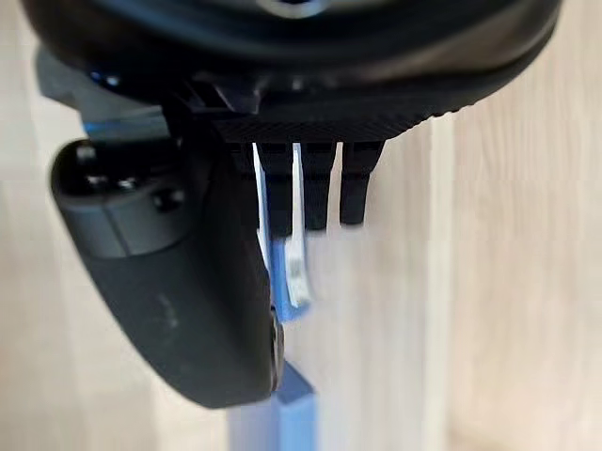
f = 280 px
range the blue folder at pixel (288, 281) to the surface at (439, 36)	21.7 centimetres.
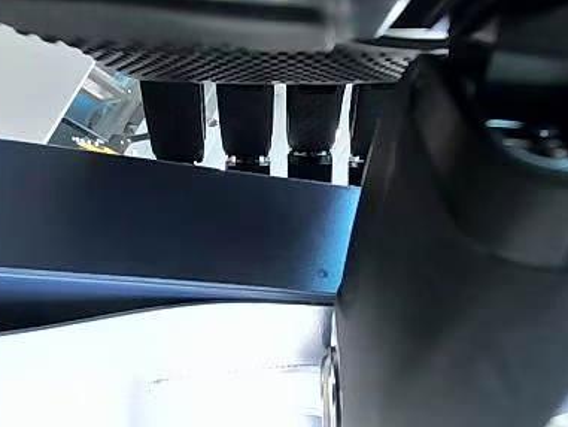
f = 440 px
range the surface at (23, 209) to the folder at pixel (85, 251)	1.7 centimetres.
